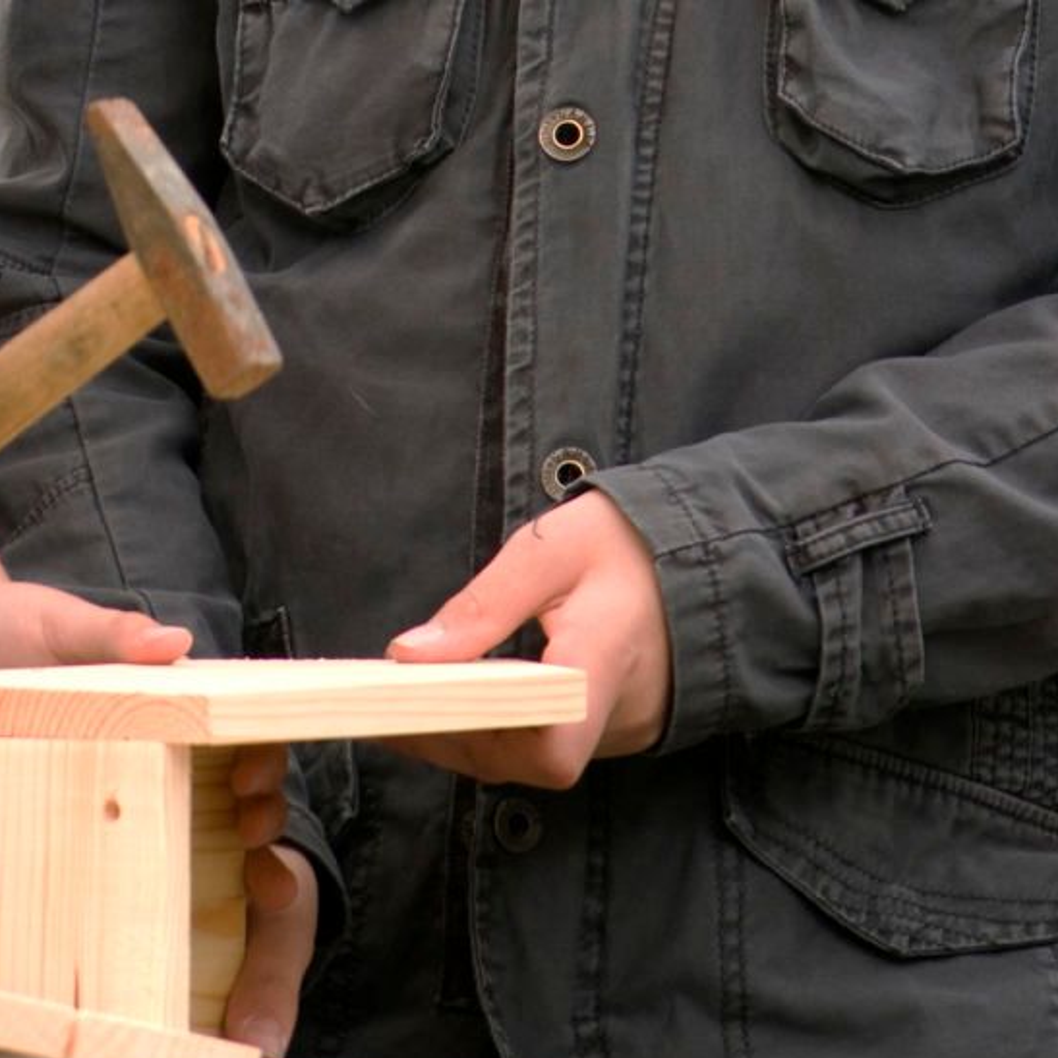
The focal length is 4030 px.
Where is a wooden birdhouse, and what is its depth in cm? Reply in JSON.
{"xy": [82, 840], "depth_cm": 126.7}
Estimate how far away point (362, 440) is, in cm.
152.8
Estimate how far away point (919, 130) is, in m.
1.451
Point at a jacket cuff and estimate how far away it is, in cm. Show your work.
Pixel: (718, 612)
Edge pixels: (654, 463), (768, 726)
Span in pixels = √((768 − 654)² + (726 − 463)²) = 287 px
Real span ≈ 9.9 cm
Depth = focal length × real span ÷ span in pixels = 4030 × 9.9 ÷ 287 = 139.0 cm
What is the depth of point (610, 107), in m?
1.475
